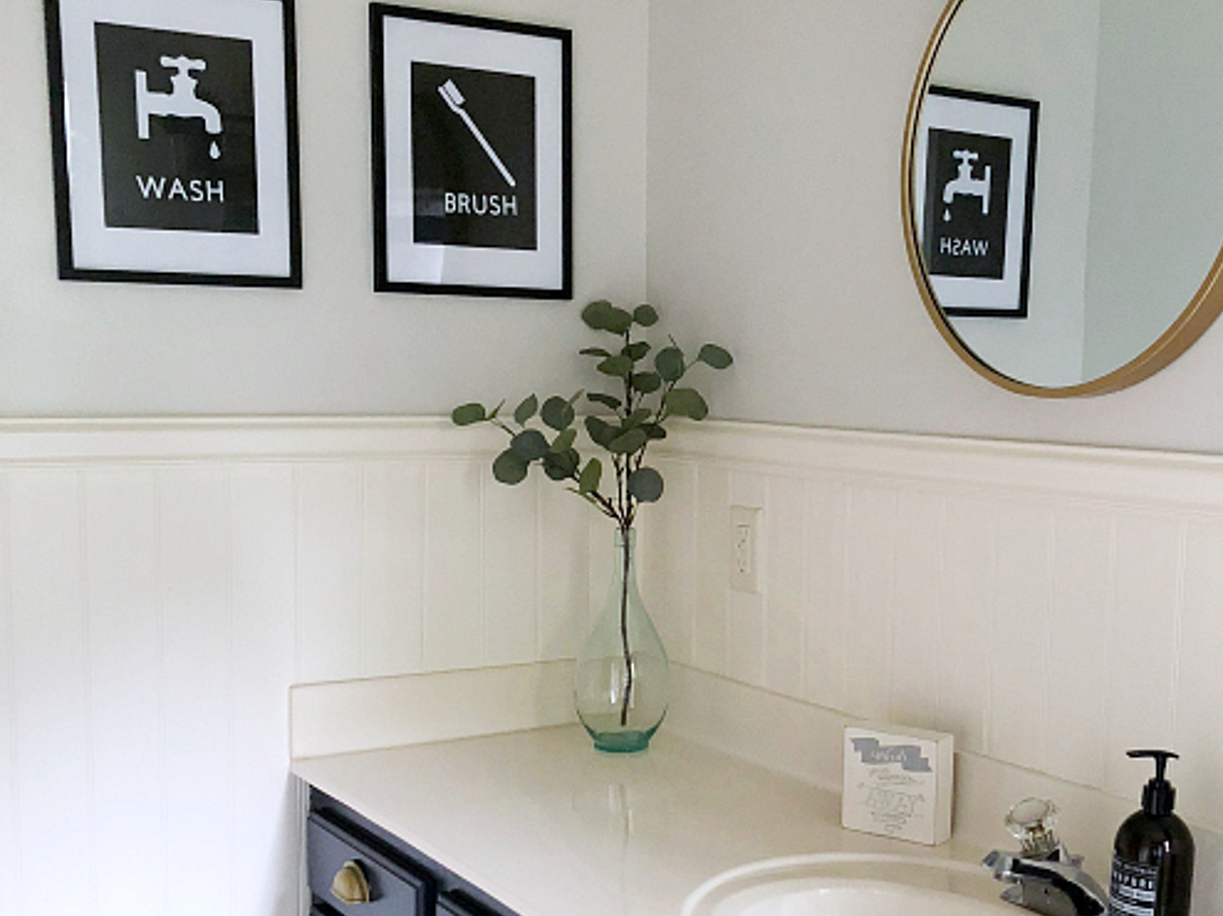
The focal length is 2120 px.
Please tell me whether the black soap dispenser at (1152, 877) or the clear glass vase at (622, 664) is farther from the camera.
clear glass vase
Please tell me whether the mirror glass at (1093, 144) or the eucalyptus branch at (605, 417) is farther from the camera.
eucalyptus branch
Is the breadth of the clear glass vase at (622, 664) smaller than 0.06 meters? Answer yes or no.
No.
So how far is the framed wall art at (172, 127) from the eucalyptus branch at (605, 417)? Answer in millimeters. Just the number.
751
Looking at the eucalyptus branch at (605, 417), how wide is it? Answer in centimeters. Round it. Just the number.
35
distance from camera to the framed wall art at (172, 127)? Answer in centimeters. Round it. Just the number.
272
